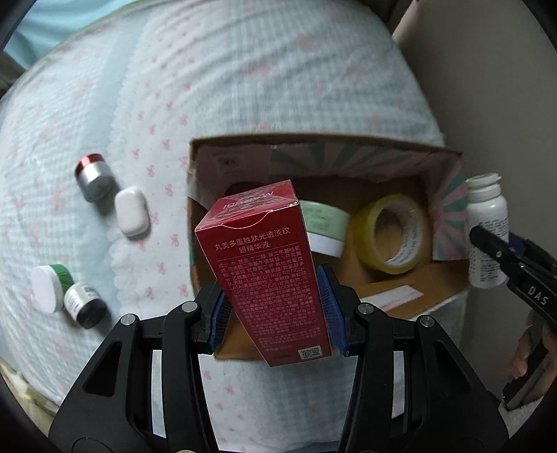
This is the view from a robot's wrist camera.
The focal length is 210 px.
- How far does pixel column 118, row 304 lie from the point of view of this shot, in centimeters?
= 19.3
- What's farther from the viewpoint: pixel column 256, row 43 or pixel column 452, row 235?
= pixel column 256, row 43
- Is pixel column 223, row 62 farther from the camera than pixel column 283, row 242, or is it the other way around?
= pixel column 223, row 62
- What is the distance between the camera and pixel column 326, row 361, in centimeters?
= 21.3
- In three-dimensional space, how far apart are pixel column 118, row 304 and pixel column 452, row 235, in centimeters?
= 43.6
- I'd like the distance from the camera to pixel column 137, row 251. Measure in centimeters.
= 20.7
- Not the pixel distance, the real one: how far is pixel column 223, row 62 from pixel column 283, row 242, in centimeters?
= 31.3
